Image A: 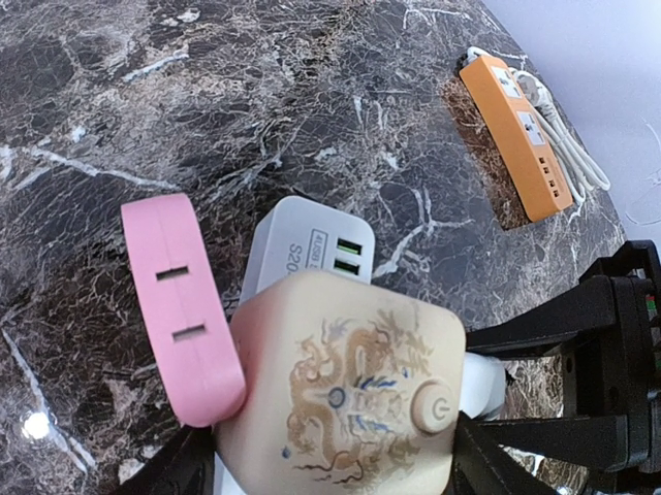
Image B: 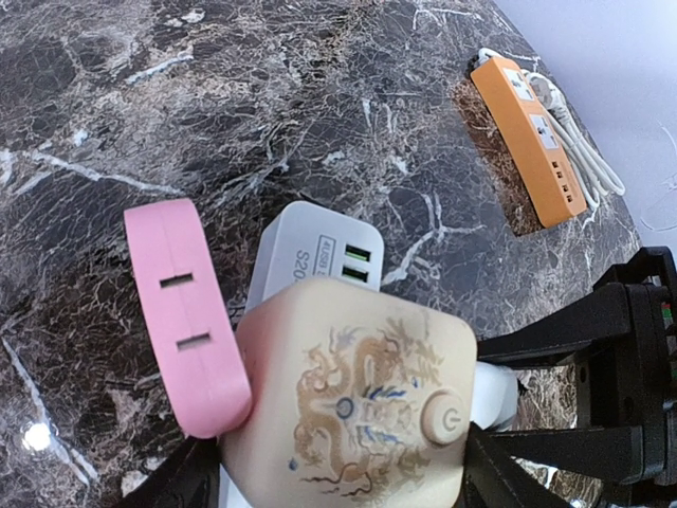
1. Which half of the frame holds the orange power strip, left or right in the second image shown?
right
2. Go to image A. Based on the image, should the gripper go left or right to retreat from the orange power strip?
left
